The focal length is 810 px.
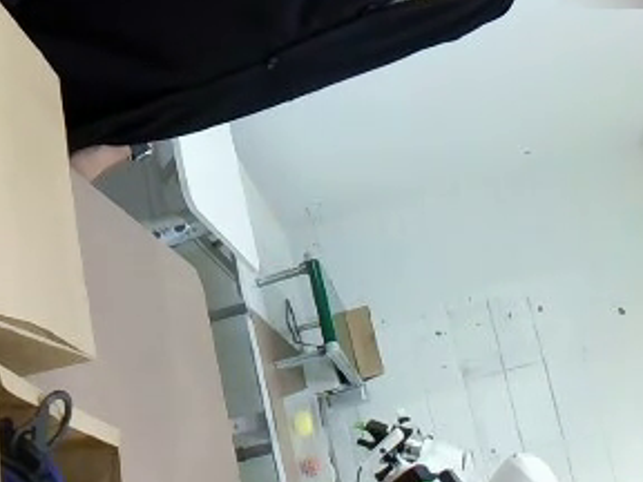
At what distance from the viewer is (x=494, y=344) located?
3.30m

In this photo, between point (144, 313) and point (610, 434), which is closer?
point (144, 313)

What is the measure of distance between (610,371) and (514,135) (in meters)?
1.06

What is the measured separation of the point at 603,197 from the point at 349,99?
1.27 m

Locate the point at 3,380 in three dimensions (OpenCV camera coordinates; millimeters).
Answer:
(-176, 75, 421)

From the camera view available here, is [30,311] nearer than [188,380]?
Yes

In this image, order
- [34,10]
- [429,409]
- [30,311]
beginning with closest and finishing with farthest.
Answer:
[30,311] < [34,10] < [429,409]

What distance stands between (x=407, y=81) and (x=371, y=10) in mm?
2190

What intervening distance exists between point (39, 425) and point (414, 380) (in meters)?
2.94

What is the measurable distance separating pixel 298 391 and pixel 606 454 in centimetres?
155.9

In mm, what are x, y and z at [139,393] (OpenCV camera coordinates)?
(-201, 168, 870)

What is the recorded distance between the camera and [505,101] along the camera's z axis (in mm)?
3133

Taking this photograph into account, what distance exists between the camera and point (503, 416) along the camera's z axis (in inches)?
125.78

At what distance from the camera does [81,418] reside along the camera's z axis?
1.699ft

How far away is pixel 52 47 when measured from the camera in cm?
76.3

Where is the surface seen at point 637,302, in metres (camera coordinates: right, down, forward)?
(1.350, 0.238, 3.279)

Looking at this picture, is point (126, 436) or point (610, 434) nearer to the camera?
point (126, 436)

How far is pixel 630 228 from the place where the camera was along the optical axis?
11.135ft

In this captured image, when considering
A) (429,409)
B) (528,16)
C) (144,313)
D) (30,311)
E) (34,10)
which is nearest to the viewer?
(30,311)

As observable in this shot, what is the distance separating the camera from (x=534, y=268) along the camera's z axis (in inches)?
133.32

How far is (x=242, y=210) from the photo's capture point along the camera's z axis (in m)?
1.83

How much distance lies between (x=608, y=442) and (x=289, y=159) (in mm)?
1750

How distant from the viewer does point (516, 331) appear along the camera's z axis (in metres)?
3.30
